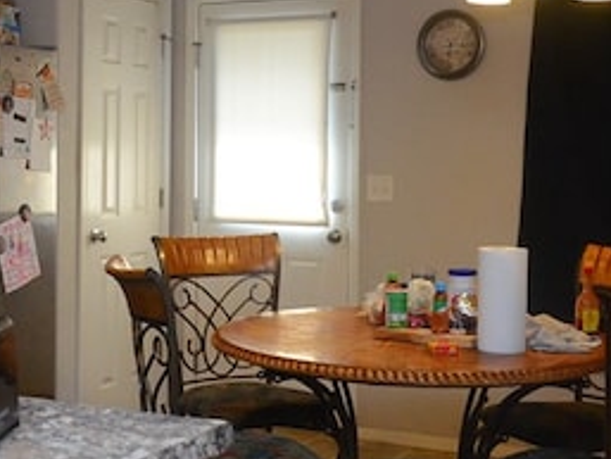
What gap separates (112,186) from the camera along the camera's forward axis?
5.06 m

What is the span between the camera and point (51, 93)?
4559 mm

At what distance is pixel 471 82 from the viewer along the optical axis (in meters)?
4.88

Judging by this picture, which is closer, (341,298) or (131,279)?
(131,279)

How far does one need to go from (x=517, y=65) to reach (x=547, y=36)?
20 cm

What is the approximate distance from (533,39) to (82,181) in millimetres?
2051

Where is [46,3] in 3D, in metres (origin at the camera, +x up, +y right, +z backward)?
(0.97, -1.12, -4.66)

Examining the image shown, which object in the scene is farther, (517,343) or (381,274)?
(381,274)

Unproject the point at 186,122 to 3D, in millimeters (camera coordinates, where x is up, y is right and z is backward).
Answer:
(532, -591, -5431)

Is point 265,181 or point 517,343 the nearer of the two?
point 517,343

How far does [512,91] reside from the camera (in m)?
4.81

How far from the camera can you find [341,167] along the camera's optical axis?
5.16 m

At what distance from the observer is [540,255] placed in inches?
185

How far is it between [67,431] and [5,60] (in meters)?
3.24

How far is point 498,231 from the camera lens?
487 cm

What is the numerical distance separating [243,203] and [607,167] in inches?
68.4

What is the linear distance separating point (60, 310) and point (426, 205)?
1685 mm

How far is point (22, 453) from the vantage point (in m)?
1.22

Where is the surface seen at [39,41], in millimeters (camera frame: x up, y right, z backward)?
(810, -1149, -4672)

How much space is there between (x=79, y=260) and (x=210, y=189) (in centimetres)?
87

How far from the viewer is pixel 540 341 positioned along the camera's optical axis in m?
3.01
